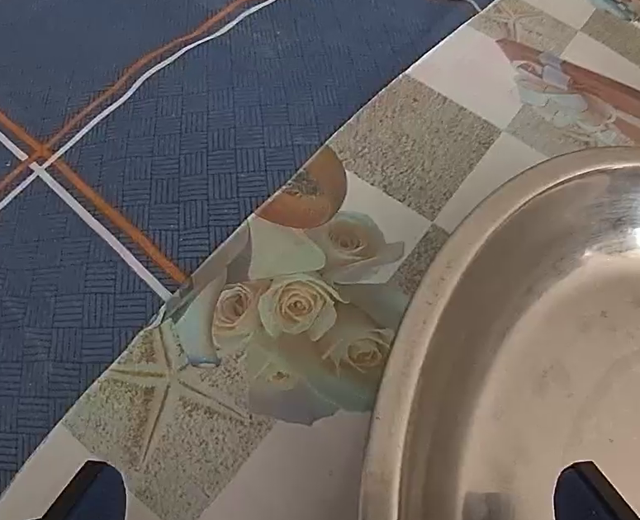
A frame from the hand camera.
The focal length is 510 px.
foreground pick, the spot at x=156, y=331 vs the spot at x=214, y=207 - the spot at x=156, y=331
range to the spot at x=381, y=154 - 17.9 centimetres
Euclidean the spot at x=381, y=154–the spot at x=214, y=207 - 6.2 centimetres
